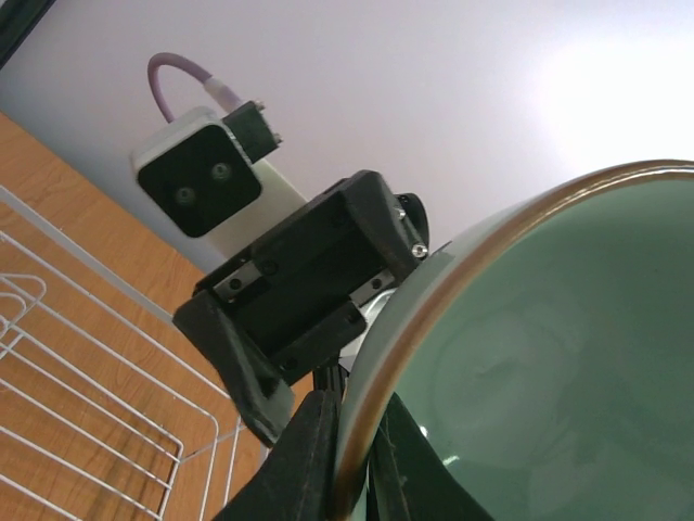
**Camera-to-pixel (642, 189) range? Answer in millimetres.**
80 millimetres

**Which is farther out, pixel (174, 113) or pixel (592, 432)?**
pixel (174, 113)

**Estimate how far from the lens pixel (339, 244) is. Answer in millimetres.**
209 millimetres

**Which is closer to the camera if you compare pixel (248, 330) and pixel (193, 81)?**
pixel (248, 330)

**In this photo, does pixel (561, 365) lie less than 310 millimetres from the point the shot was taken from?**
yep

